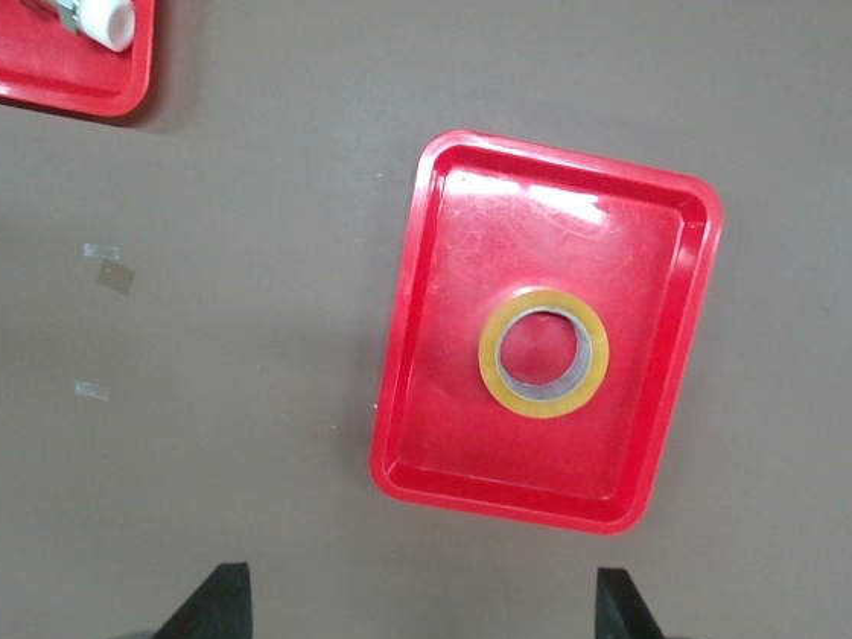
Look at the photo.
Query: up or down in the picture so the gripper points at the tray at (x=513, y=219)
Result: up
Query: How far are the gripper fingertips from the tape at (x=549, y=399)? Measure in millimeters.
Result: 373
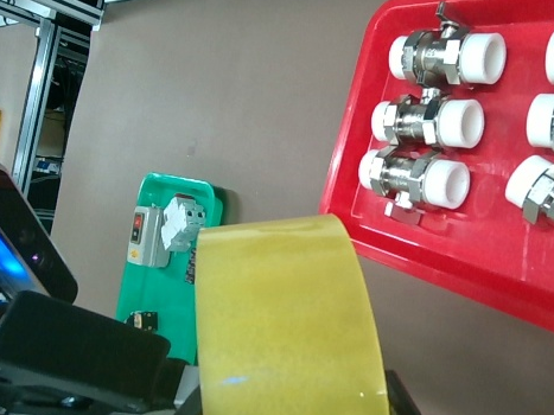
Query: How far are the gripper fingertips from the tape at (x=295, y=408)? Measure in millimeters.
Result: 35
